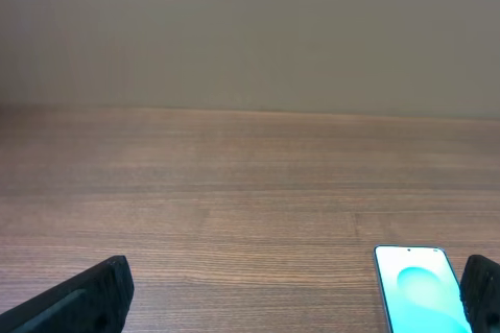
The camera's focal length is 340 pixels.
Distance from the end of the fingers to the phone, please.
(1) 35.0 centimeters
(2) 22.5 centimeters
Answer: (2) 22.5 centimeters
